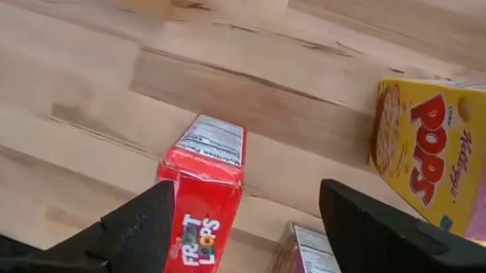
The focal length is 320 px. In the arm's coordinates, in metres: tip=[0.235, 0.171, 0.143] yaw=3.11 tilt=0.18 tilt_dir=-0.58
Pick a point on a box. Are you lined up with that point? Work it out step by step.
Box: at (449, 134)
Where the gripper would land: (261, 112)
Error right in the picture ≈ 0.096 m
Error up in the picture ≈ 0.008 m, after correcting for the viewing angle (in raw pixels, the point is below the landing spot)
Picture right, in the arm's axes = (cos(yaw), sin(yaw)) = (cos(3.11), sin(3.11)) = (-1.000, 0.032)
Picture up, in the arm's axes = (-sin(yaw), cos(yaw)) = (-0.032, -1.000)
Move = error right · picture right + error up · picture up = 0.096 · (-1.000, 0.032) + 0.008 · (-0.032, -1.000) = (-0.096, -0.005) m
Target = tip + move = (0.235, 0.171) + (-0.096, -0.005) = (0.139, 0.166) m
Length of the move = √((-0.096)² + (-0.005)²) = 0.096 m
Lined up (within 0.02 m)? 0.096 ≥ 0.02, so no
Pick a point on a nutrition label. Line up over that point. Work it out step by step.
Nutrition label: at (211, 138)
Where the gripper would land: (261, 112)
Error right in the picture ≈ -0.027 m
Error up in the picture ≈ -0.003 m
Picture right, in the arm's axes = (cos(yaw), sin(yaw)) = (cos(3.11), sin(3.11)) = (-1.000, 0.032)
Picture up, in the arm's axes = (-sin(yaw), cos(yaw)) = (-0.032, -1.000)
Move = error right · picture right + error up · picture up = -0.027 · (-1.000, 0.032) + (-0.003) · (-0.032, -1.000) = (0.027, 0.002) m
Target = tip + move = (0.235, 0.171) + (0.027, 0.002) = (0.262, 0.173) m
Length of the move = √(0.027² + 0.002²) = 0.027 m
Lined up before moving (within 0.02 m)? 0.027 ≥ 0.02, so no
